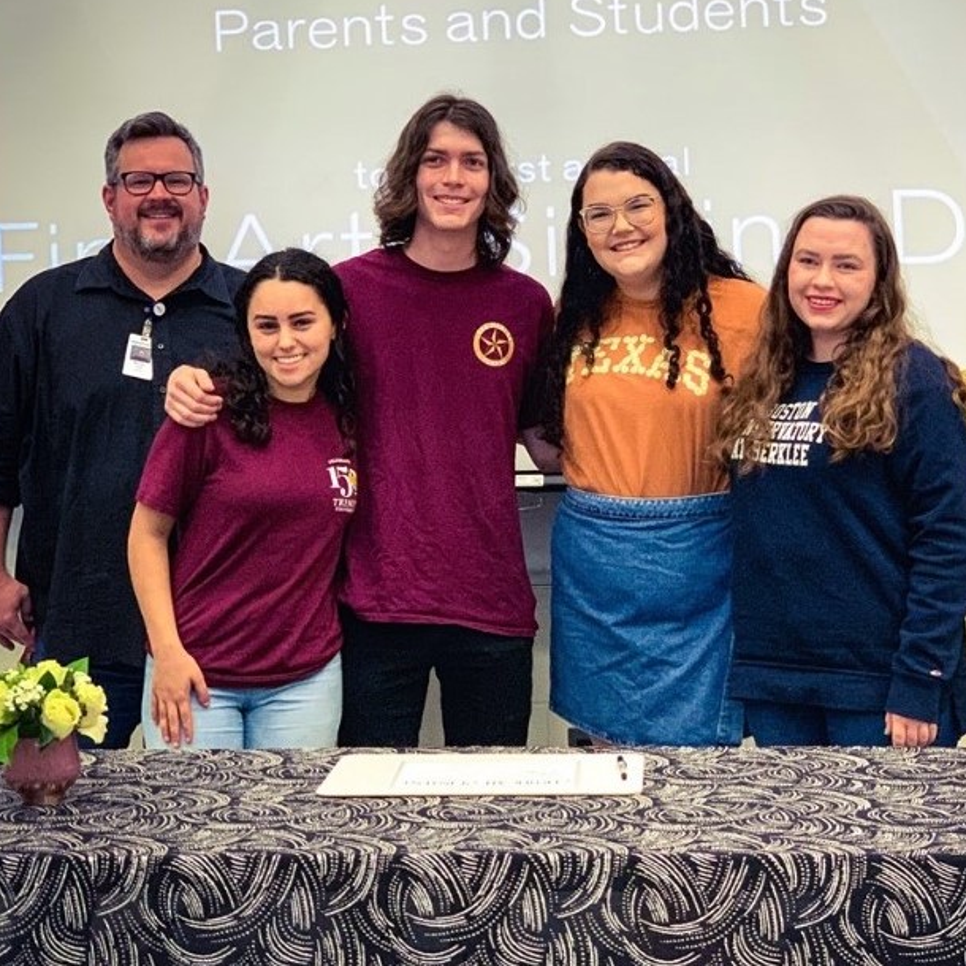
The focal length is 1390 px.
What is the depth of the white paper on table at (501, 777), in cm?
166.9
